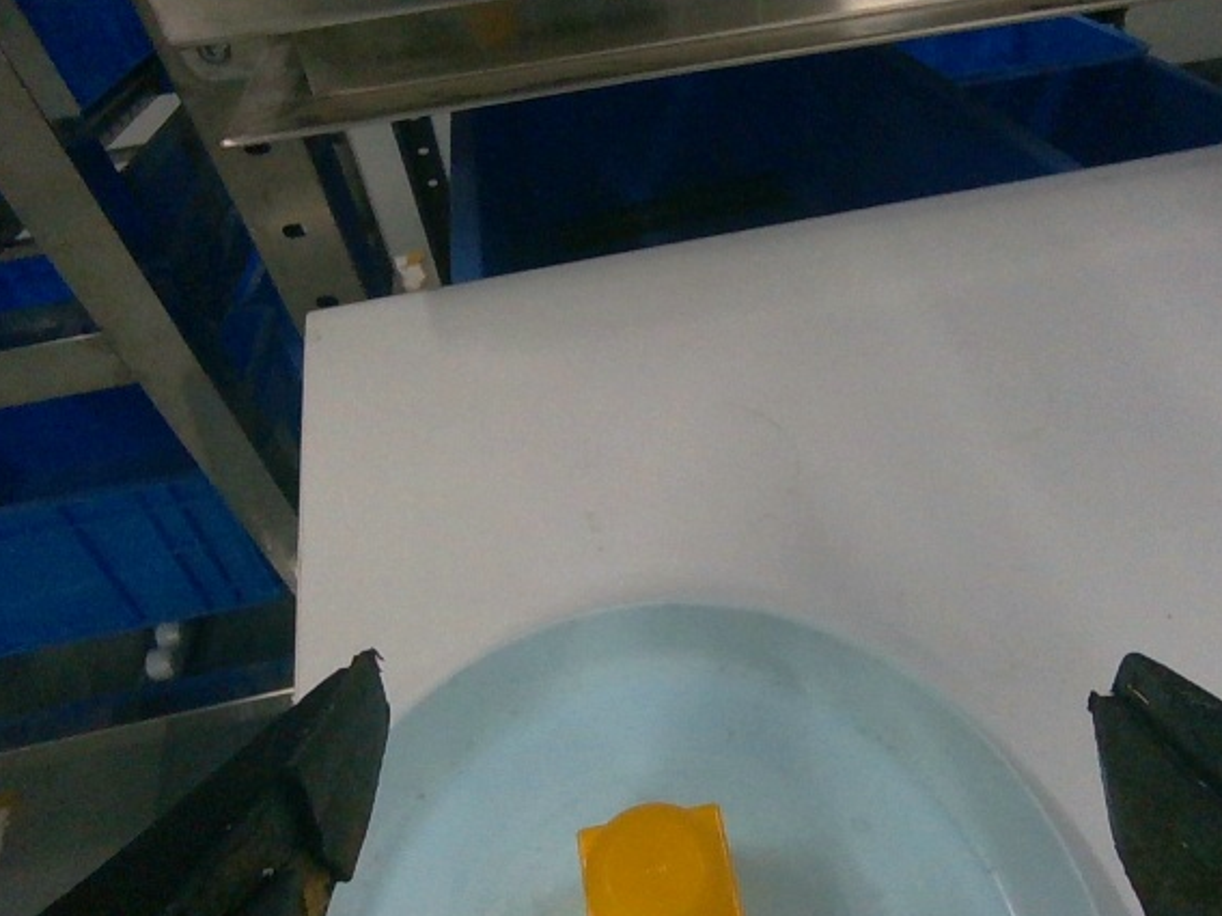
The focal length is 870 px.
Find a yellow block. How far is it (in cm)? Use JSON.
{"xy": [669, 910], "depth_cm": 15.1}
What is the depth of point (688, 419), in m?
0.305
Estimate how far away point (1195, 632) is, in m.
0.243
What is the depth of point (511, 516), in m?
0.284
